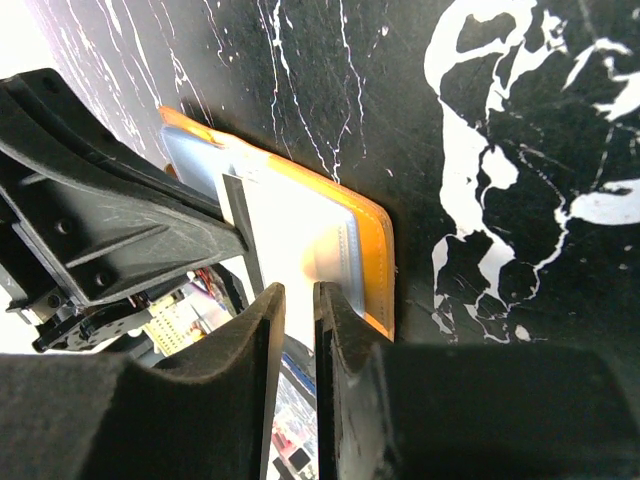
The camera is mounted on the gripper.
Operator: How far off is the point at [96, 109] from whoever took this picture? Roughly is fine. Answer in a sentence.
Robot: The depth at the point at [96, 109] is 427 mm.
Operator: Of the point at [144, 39] and the point at [613, 179], which sits deeper in the scene? Answer in a sentence.
Robot: In terms of distance to the camera, between the point at [144, 39] and the point at [613, 179] the larger belongs to the point at [144, 39].
Operator: From where this photo was taken, how far away is the point at [210, 164]? Roughly is fine. Answer in a sentence.
Robot: The z-distance from the camera to the point at [210, 164] is 173 mm.
Operator: Quick one: how much further out is the point at [383, 160] than the point at [478, 99]? Roughly is fine. Answer in a sentence.
Robot: The camera's distance to the point at [383, 160] is greater than its distance to the point at [478, 99] by 30 mm.
Operator: What's the camera depth reading for the point at [468, 126]? Roughly is fine. Answer in a sentence.
Robot: Along the camera's viewing axis, the point at [468, 126] is 76 mm out.
Operator: Taking depth into account, what's the distance between the point at [383, 160] and the point at [613, 179]? Roughly is fine. Answer in a sentence.
Robot: Measured point to point, the point at [383, 160] and the point at [613, 179] are 51 mm apart.
